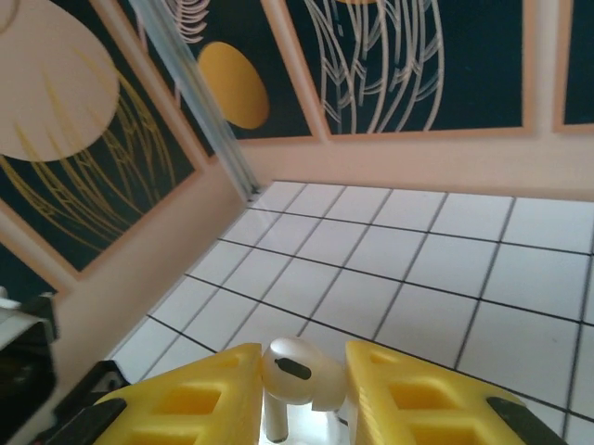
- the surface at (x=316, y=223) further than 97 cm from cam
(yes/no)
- no
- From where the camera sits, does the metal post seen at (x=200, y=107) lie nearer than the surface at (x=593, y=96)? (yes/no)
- no
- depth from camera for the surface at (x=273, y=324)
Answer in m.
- 0.536 m
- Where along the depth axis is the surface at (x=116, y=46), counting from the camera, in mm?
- 646 mm
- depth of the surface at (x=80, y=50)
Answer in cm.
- 60.2 cm
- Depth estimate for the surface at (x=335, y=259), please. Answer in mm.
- 591 mm
